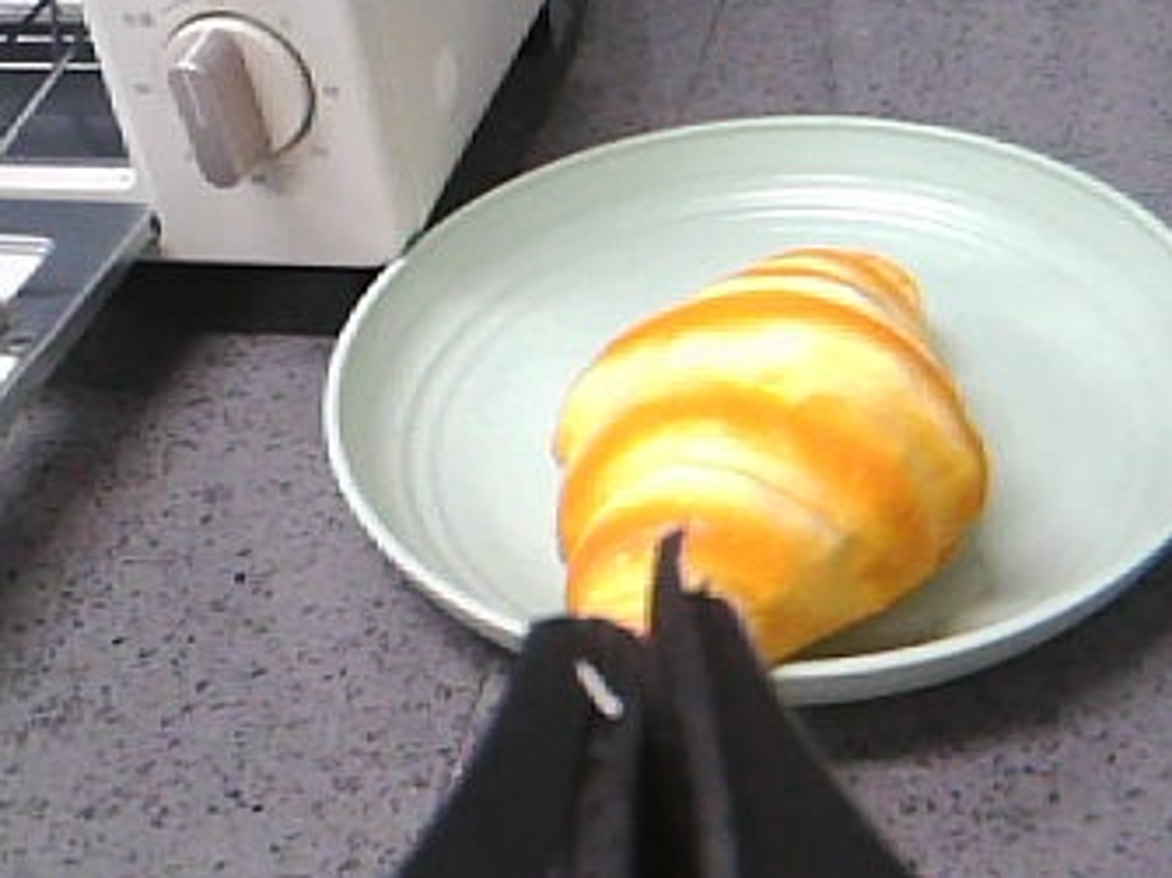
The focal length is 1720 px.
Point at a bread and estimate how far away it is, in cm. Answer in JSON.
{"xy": [781, 418], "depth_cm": 30.2}
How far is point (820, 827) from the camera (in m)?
0.084
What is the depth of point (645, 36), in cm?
56.7
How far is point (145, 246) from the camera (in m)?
0.421
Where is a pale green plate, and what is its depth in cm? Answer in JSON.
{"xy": [1086, 330], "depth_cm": 39.7}
